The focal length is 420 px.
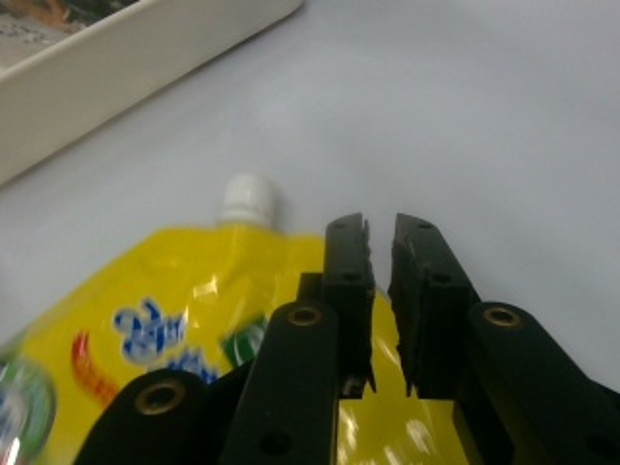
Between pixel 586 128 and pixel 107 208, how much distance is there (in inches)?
8.34

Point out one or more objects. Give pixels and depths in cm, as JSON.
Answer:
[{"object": "pouch", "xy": [177, 320], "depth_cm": 13.9}, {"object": "cap", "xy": [247, 198], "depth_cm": 16.9}]

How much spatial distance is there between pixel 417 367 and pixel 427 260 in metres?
0.020

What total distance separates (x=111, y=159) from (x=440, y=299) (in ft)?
0.565

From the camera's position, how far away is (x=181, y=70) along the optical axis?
204 millimetres

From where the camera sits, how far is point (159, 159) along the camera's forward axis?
0.633 ft

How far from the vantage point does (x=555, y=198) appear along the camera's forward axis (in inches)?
6.51

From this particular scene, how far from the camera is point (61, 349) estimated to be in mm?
141

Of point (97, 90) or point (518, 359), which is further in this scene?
point (97, 90)

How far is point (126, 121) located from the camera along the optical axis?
20.4 centimetres

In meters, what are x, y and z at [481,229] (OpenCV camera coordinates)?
(0.068, -0.001, 0.163)

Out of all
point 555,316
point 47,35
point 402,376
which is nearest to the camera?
point 402,376

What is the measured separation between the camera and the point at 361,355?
0.078 m

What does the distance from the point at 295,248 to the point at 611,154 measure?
142 mm

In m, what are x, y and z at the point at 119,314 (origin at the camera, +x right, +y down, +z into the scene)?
(-0.063, 0.027, 0.144)

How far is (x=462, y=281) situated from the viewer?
0.073 meters

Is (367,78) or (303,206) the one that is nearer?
(303,206)

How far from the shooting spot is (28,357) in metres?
0.141
